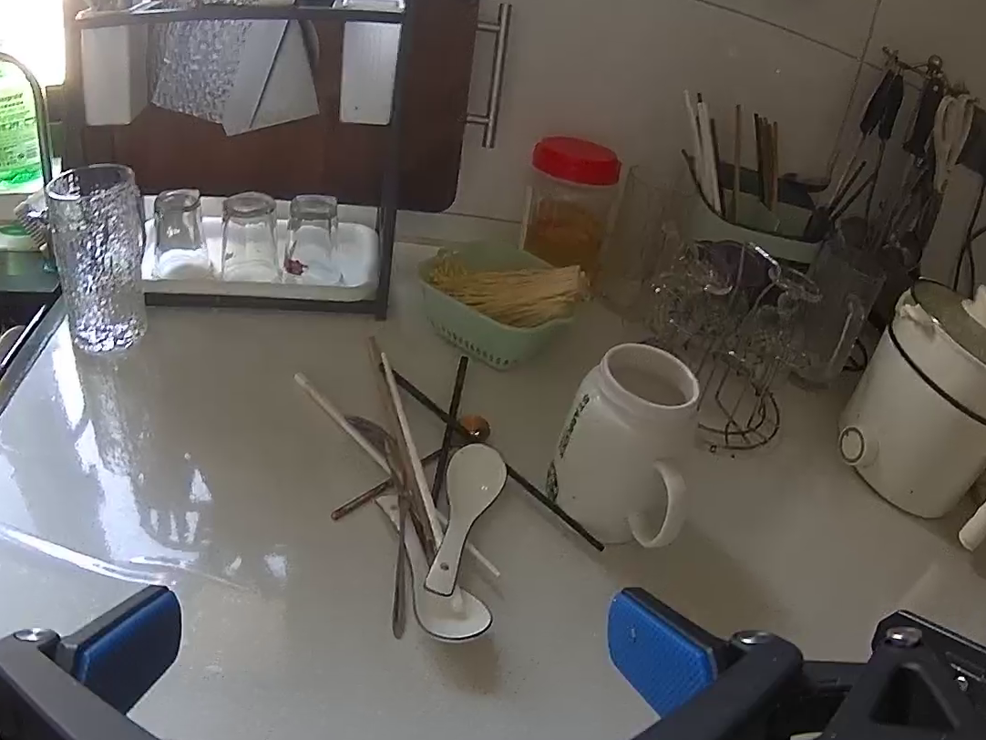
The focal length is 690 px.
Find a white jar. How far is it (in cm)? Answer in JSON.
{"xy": [625, 457], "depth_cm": 43.4}
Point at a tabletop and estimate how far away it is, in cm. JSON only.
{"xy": [232, 482], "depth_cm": 49.8}
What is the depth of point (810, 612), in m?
0.453
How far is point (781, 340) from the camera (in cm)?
58.9
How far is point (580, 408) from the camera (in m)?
0.453
